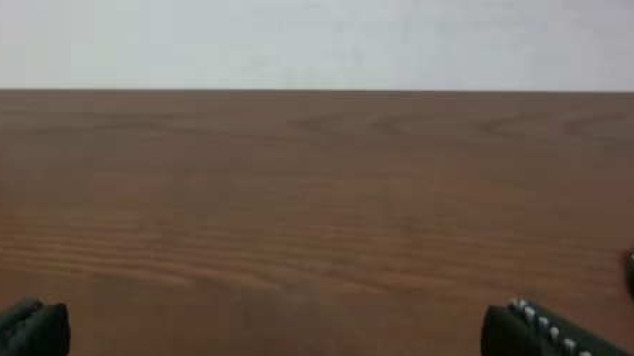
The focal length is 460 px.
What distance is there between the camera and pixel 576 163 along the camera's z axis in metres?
0.464

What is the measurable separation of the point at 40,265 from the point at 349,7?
1.401 feet

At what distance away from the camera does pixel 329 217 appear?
389mm

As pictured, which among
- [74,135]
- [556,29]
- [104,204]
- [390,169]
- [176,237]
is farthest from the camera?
[556,29]

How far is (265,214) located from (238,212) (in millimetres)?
23

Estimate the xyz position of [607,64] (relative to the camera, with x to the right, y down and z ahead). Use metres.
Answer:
(0.355, -0.140, 0.588)

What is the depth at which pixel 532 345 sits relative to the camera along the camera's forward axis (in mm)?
88

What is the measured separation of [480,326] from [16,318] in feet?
0.911

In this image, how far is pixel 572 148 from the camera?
48.8cm

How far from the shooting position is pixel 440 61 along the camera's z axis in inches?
23.12

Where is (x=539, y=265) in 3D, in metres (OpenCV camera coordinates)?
(0.159, 0.063, 0.346)

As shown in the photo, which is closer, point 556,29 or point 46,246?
point 46,246

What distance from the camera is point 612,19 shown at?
557mm

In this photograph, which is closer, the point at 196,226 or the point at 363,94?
the point at 196,226

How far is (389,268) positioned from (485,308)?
0.067m

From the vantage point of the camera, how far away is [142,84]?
2.005ft

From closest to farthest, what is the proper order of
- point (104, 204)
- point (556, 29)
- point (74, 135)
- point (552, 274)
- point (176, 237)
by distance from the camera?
point (552, 274), point (176, 237), point (104, 204), point (74, 135), point (556, 29)

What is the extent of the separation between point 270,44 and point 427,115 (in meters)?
0.213

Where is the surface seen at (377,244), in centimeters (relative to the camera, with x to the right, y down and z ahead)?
(4.6, 5.1, 36.1)

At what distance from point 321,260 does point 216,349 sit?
10.3cm

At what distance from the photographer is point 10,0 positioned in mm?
551

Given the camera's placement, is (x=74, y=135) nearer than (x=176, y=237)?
No

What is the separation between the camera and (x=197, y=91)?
0.608m
